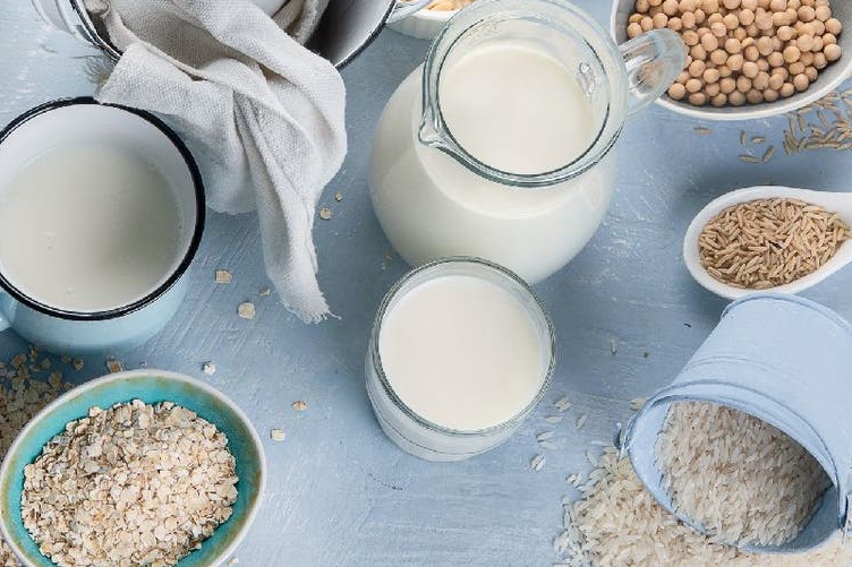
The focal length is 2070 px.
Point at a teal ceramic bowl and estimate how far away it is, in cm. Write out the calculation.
Pixel: (146, 393)
Endpoints: (2, 461), (263, 450)
Size in pixels = sqrt((263 - 2)^2 + (461 - 450)^2) = 261 px
Physical size ≈ 9.9 cm
Distance = focal length * physical size / size in pixels = 2070 * 9.9 / 261 = 78.5 cm
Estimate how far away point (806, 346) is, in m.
0.771
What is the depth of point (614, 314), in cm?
84.6
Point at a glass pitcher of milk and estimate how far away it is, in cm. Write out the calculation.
Pixel: (511, 134)
Endpoints: (397, 248), (666, 31)
Size in pixels = sqrt((666 - 397)^2 + (248 - 31)^2) = 346 px
Physical size ≈ 12.4 cm
Distance = focal length * physical size / size in pixels = 2070 * 12.4 / 346 = 74.2 cm
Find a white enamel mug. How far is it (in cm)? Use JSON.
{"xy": [7, 298], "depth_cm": 76.2}
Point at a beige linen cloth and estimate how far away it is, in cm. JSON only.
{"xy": [220, 53], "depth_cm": 73.4}
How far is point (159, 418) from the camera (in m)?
0.799
